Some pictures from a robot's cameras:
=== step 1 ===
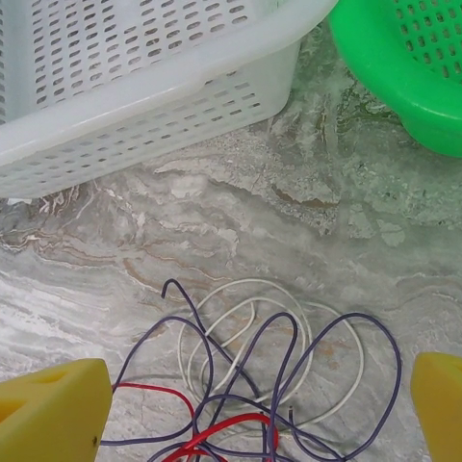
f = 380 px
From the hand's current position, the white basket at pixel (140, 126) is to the left.
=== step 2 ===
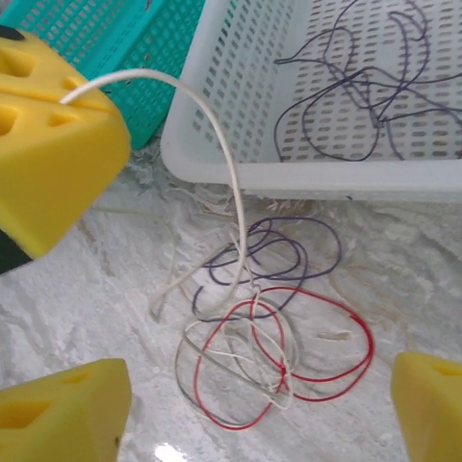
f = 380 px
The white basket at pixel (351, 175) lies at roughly 7.8 inches from the camera.
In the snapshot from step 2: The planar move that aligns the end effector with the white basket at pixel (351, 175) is 1.9 inches to the right and 0.6 inches up.
